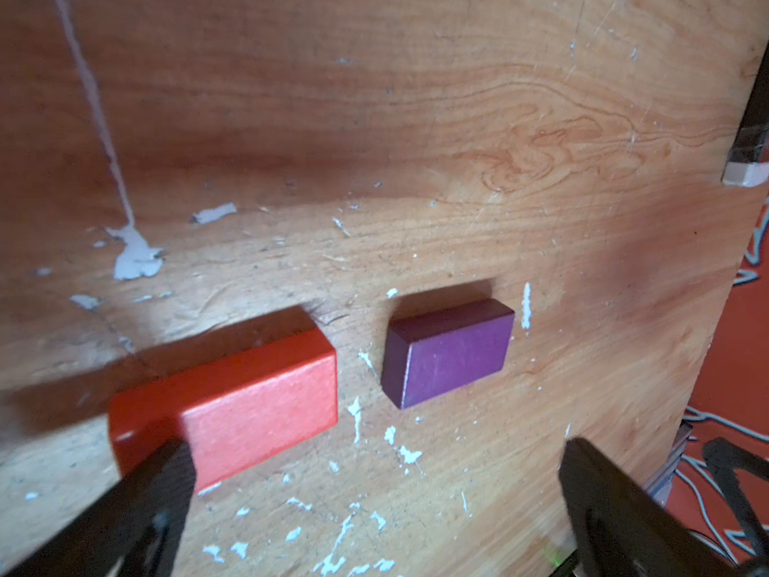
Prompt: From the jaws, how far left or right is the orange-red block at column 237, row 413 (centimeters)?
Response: left 3.7

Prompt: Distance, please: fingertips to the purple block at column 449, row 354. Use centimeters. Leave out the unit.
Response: 6.1

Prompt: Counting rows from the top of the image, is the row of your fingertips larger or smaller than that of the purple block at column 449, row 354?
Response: larger

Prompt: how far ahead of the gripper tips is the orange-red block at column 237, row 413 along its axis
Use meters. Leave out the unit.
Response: 0.009

